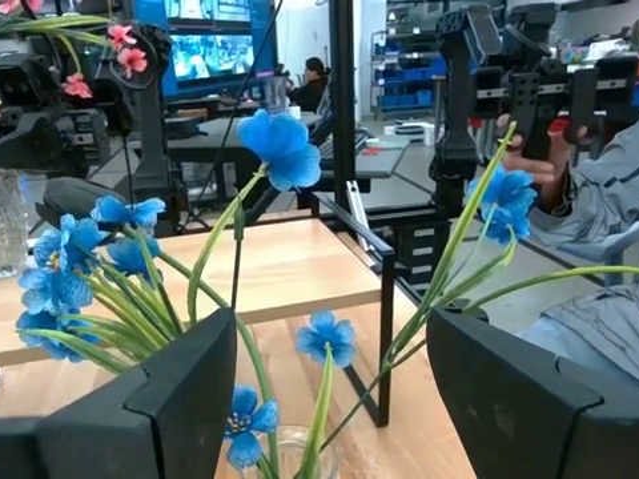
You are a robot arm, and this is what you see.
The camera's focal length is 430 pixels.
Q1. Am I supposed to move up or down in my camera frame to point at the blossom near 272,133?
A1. up

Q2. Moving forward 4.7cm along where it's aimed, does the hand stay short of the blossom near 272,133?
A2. Yes.

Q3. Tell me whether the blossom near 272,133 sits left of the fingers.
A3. Yes.

